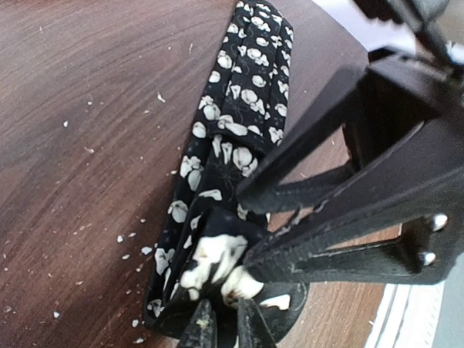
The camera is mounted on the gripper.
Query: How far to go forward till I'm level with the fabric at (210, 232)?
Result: Roughly 2.0 centimetres.
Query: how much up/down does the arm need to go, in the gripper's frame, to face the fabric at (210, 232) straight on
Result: Target offset 2.3 centimetres up.
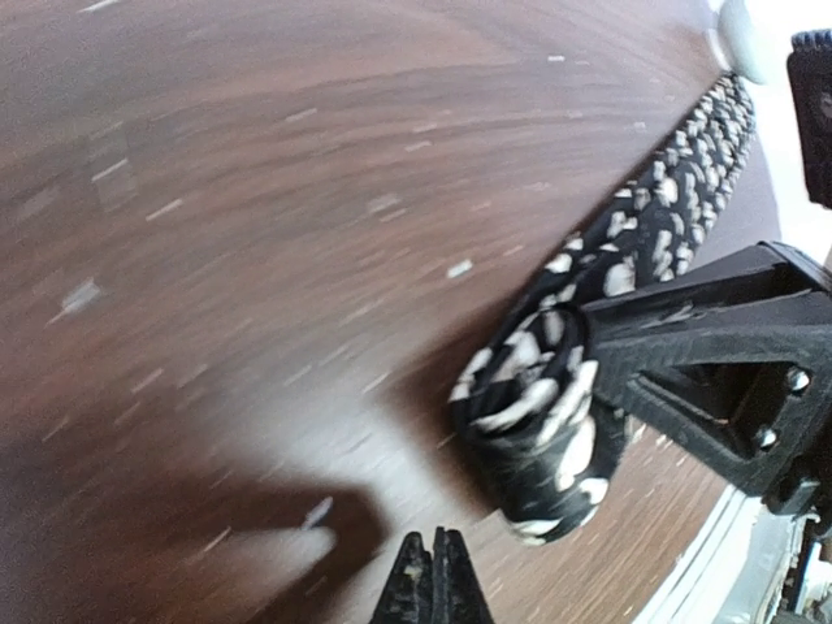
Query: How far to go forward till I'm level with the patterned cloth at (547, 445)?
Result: Roughly 1.5 centimetres.
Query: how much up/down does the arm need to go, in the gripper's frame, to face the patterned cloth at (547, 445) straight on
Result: Target offset 1.9 centimetres up.
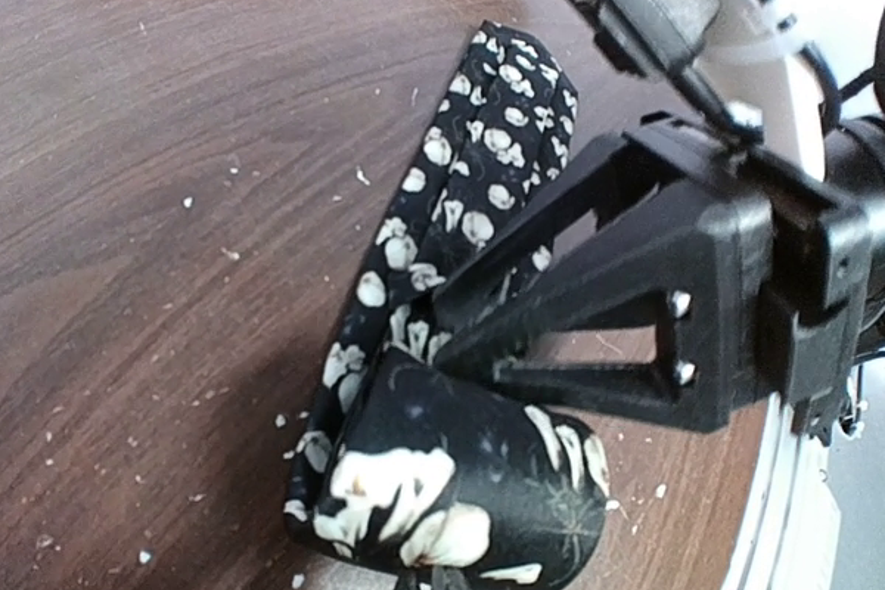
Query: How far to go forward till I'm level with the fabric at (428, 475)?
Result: Roughly 0.8 centimetres.
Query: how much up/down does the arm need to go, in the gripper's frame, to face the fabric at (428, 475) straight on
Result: Target offset 2.5 centimetres up.
